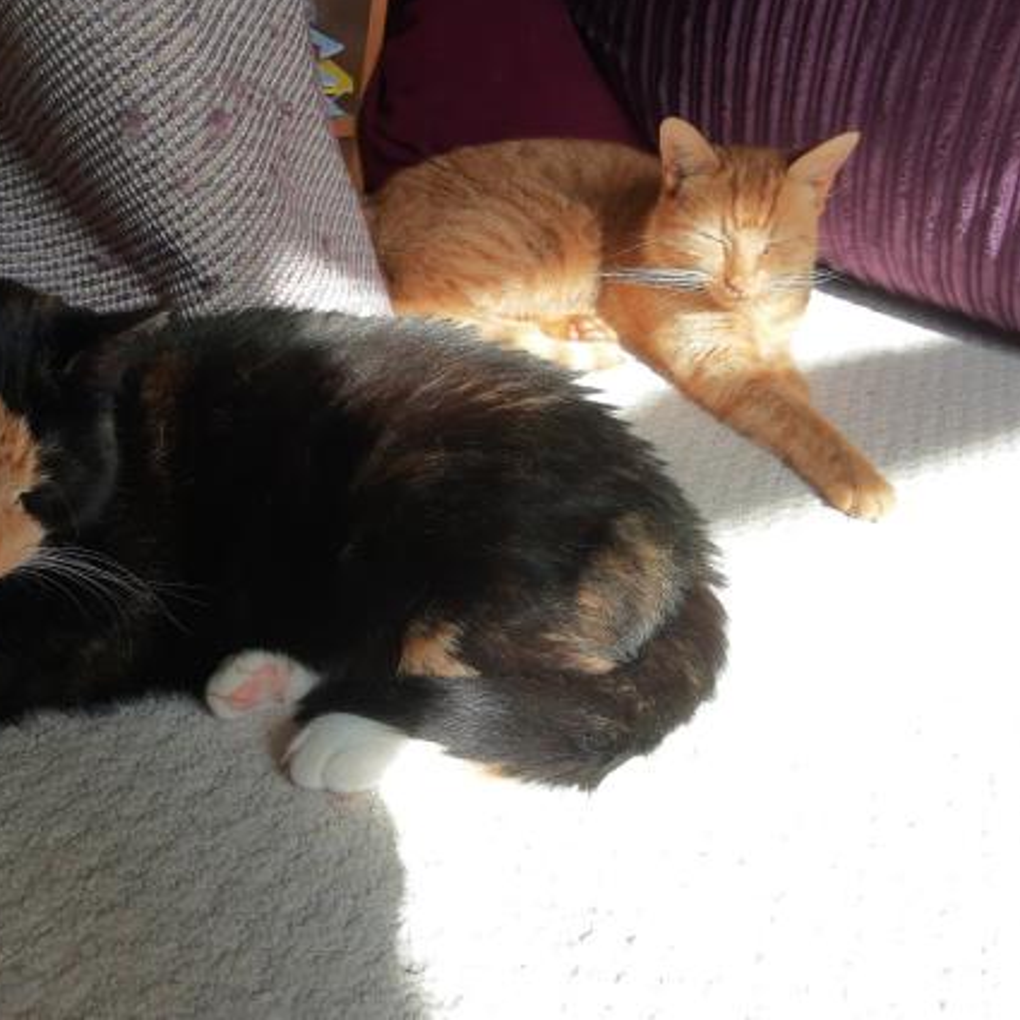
For the ginger cat at pixel x=637, y=272, the width is 17.0 centimetres.
